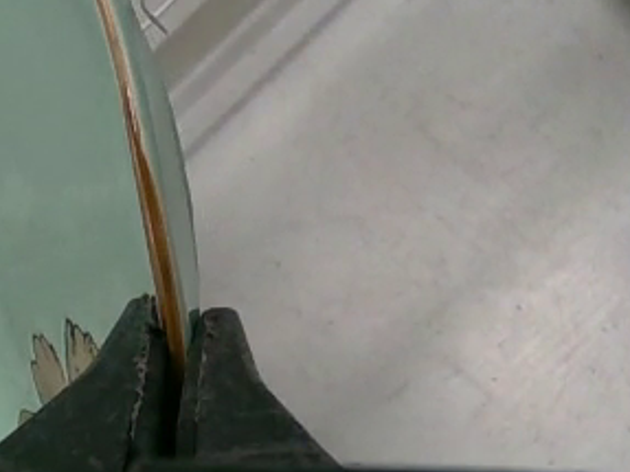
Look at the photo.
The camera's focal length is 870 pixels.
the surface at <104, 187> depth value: 17.1 cm
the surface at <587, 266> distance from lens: 38.0 cm
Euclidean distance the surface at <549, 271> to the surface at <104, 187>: 25.7 cm
